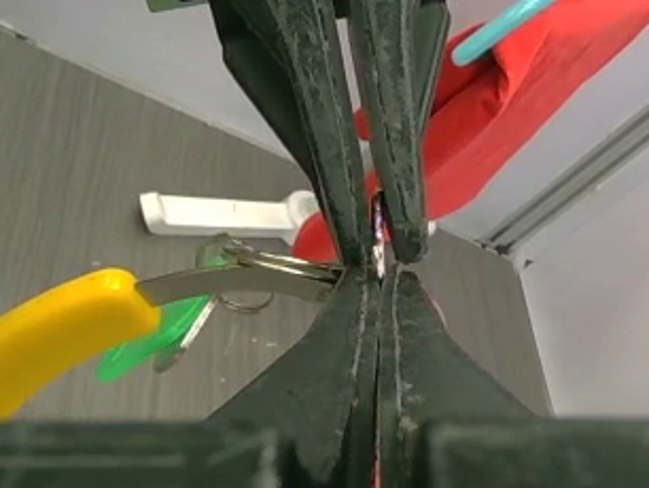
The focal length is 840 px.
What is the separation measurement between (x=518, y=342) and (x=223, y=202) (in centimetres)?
40.8

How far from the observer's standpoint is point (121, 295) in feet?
0.482

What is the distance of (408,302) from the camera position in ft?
0.404

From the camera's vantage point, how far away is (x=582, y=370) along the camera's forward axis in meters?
0.942

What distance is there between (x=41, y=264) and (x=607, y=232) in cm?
64.3

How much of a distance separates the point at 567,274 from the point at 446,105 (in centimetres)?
56.0

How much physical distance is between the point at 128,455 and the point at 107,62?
0.867m

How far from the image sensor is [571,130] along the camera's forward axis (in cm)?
97.3

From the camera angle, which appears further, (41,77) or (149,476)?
(41,77)

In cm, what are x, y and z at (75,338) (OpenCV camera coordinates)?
(-4.3, 1.6, 15.0)

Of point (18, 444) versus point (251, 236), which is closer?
point (18, 444)

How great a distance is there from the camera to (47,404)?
595 mm

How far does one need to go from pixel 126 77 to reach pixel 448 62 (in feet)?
1.569

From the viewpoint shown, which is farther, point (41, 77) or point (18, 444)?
point (41, 77)

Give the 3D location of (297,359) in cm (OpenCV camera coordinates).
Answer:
(-0.3, 1.4, 10.1)

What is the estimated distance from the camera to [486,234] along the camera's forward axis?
1.106 m

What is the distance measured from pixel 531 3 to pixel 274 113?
31.3cm

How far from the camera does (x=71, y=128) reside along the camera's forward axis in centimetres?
74.9

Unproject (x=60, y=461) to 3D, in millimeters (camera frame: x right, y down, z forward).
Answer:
(-11, 9, 35)

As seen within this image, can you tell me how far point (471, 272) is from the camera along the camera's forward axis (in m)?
1.002

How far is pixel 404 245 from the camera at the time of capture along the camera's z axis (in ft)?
0.493
